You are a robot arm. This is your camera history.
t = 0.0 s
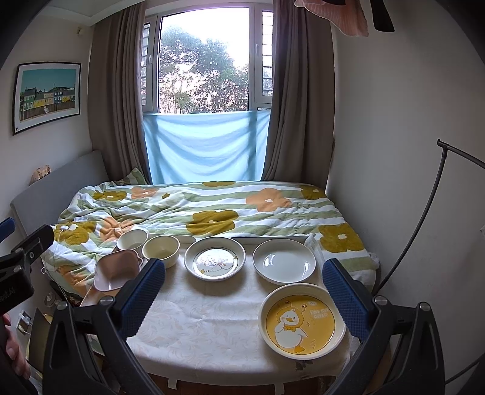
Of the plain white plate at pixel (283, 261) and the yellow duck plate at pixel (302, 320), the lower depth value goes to the yellow duck plate.
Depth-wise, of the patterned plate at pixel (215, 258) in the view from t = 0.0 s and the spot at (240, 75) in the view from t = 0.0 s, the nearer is the patterned plate at pixel (215, 258) in the view from t = 0.0 s.
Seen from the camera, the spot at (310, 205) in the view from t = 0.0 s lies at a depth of 115 centimeters.
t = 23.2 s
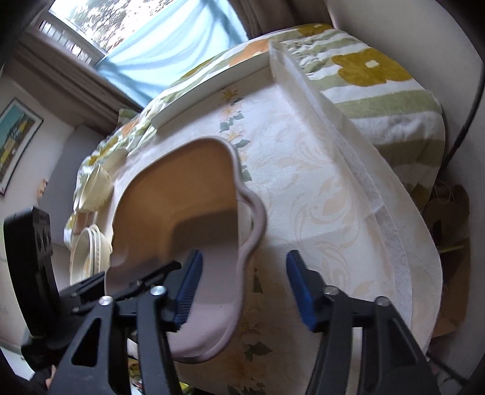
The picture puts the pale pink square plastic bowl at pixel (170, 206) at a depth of 17 centimeters.
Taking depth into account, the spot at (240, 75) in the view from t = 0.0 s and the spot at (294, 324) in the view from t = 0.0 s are 169 centimeters apart.
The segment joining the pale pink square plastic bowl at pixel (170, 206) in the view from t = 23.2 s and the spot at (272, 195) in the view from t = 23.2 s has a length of 10 centimeters.
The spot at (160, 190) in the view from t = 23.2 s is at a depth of 16 centimeters.
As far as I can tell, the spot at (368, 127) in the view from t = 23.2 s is 31 centimeters from the camera.
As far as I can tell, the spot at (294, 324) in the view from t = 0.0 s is 33 centimeters from the camera.
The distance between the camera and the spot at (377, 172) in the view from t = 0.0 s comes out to 80 centimeters.
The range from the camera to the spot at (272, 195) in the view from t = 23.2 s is 15 centimeters.
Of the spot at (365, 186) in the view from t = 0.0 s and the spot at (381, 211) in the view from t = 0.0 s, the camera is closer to the spot at (381, 211) in the view from t = 0.0 s.
